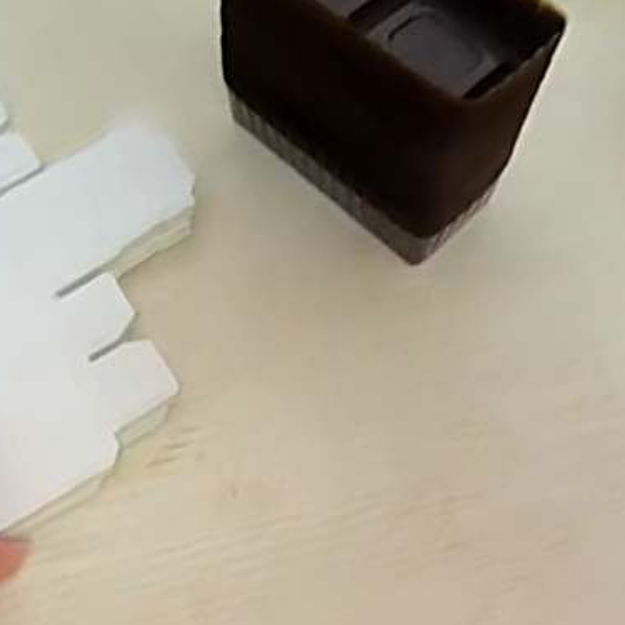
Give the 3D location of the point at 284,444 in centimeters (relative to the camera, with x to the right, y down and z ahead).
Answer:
(-1.0, 4.6, 34.1)

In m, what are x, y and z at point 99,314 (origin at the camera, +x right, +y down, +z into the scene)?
(-0.080, 0.000, 0.354)

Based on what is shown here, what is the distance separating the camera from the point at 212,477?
0.34m

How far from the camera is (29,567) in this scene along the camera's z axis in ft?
1.05

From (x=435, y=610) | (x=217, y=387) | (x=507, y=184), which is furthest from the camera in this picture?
(x=507, y=184)

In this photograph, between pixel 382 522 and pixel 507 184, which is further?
pixel 507 184

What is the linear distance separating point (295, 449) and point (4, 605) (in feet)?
0.36

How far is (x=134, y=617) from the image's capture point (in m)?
0.32

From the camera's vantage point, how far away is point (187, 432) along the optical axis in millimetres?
341

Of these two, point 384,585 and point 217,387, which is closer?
point 384,585

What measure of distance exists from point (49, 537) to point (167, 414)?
2.26 inches

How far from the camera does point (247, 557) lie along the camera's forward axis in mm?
322

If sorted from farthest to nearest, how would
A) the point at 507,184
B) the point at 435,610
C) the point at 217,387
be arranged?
the point at 507,184 > the point at 217,387 > the point at 435,610

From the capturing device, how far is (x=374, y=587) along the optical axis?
316 mm

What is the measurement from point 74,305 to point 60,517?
0.256 ft

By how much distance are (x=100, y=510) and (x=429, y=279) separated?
150 millimetres

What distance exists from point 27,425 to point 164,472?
0.169ft

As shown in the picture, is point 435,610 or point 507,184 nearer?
point 435,610

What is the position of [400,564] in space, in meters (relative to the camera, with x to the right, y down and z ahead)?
(0.029, 0.082, 0.321)

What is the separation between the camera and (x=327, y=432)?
343mm

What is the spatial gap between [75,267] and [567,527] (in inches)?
7.95

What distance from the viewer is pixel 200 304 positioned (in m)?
0.36

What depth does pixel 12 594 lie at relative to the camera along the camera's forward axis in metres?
0.32
